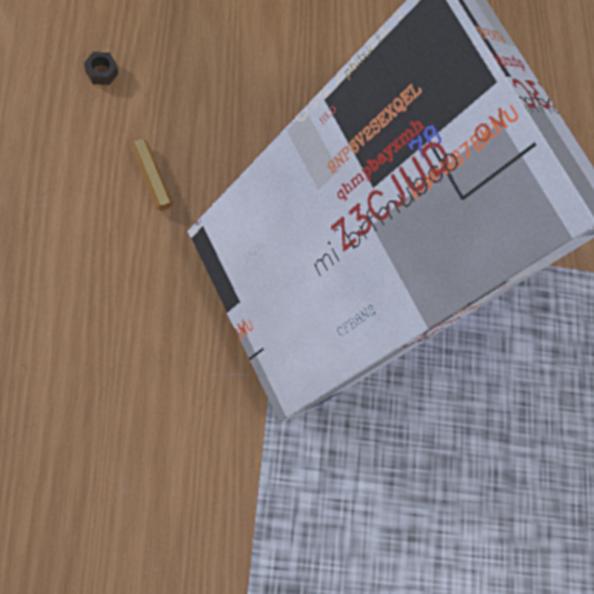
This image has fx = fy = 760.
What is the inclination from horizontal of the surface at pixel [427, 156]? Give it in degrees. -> 58°.
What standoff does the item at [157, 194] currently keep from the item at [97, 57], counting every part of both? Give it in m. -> 0.034 m.
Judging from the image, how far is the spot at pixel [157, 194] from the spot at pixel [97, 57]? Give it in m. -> 0.073 m.
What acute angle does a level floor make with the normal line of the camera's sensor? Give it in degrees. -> 69°.
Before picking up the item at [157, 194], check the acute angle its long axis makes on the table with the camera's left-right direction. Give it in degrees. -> 66°.
